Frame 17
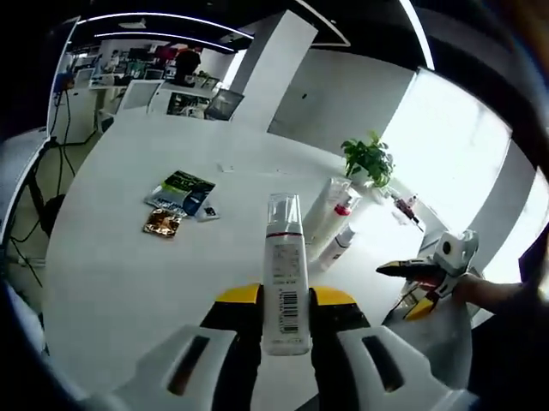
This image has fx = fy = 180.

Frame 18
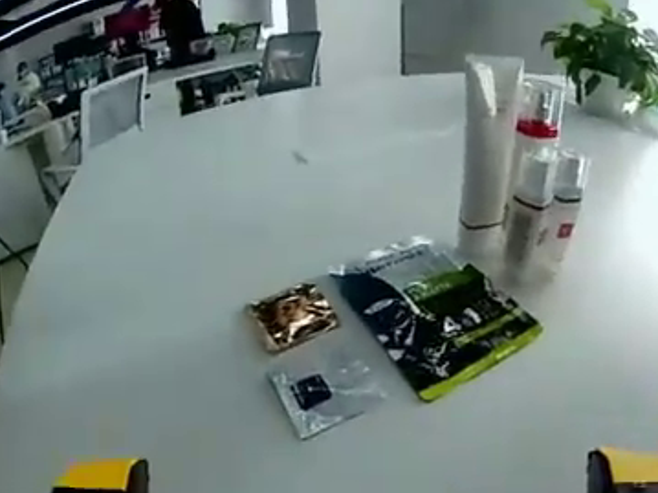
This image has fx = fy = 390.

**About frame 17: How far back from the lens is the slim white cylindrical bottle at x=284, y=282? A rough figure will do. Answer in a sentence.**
The range from the camera to the slim white cylindrical bottle at x=284, y=282 is 4 inches.

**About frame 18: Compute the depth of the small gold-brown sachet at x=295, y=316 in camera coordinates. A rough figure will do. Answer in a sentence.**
The estimated depth of the small gold-brown sachet at x=295, y=316 from the camera is 12 inches.

